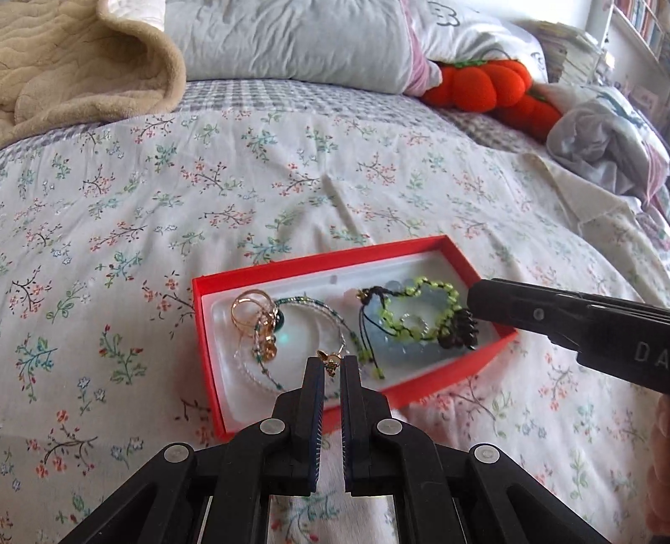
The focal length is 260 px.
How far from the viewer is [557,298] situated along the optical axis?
9.9 cm

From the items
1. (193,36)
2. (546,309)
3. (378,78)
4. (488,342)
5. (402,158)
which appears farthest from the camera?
(378,78)

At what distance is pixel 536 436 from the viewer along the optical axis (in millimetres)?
173

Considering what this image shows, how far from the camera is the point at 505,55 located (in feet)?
1.988

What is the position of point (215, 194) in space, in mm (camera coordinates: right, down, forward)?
(-138, -101, 327)

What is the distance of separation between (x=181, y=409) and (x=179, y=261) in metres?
0.126

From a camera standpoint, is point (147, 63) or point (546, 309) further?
point (147, 63)

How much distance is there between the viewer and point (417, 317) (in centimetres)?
18.6

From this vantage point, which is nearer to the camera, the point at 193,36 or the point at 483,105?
the point at 193,36

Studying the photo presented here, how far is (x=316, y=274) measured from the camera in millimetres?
195

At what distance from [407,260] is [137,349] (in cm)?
20.1

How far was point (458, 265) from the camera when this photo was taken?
0.210 m

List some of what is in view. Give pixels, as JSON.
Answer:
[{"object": "clear bead bracelet", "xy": [327, 318]}, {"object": "lime green bead bracelet", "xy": [423, 310]}, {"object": "red box", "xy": [423, 389]}, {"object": "small gold earring", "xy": [331, 360]}]

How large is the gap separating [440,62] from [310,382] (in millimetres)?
907

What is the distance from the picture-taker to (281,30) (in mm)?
481

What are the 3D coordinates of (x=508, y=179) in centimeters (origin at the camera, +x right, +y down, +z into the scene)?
(30.1, -17.8, 45.3)

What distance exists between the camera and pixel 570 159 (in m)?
0.528

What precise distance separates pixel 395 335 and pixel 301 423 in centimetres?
10.3
